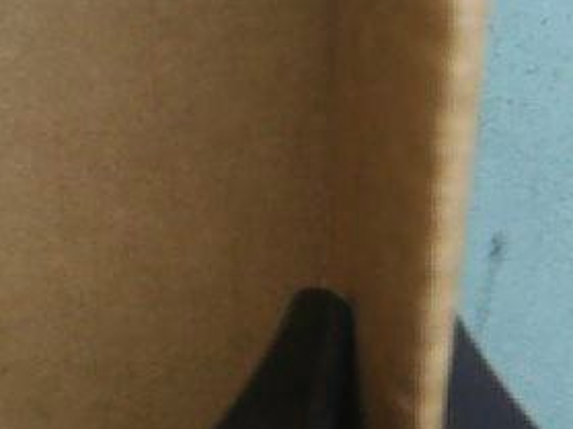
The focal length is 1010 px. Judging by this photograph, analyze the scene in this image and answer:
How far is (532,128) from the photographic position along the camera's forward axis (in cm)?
39.6

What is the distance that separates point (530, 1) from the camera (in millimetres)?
403

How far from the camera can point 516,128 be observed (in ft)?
1.299

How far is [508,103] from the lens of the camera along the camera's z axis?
397mm

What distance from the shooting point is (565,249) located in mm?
389
